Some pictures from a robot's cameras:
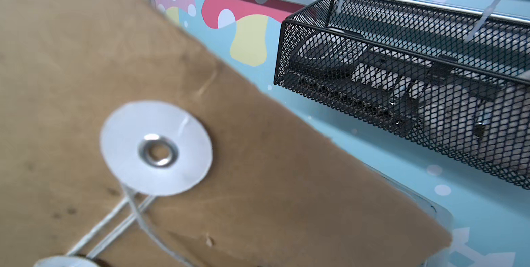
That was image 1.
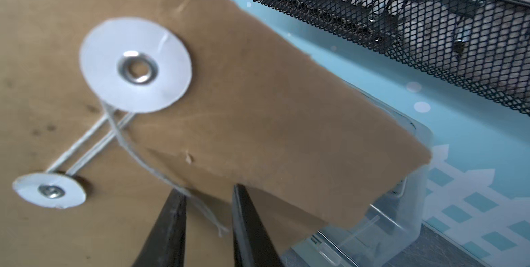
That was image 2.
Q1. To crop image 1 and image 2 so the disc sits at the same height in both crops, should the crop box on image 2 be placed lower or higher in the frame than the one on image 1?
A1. higher

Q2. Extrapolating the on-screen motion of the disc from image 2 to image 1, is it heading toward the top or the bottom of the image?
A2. the bottom

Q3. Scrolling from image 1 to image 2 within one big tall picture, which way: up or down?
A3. down

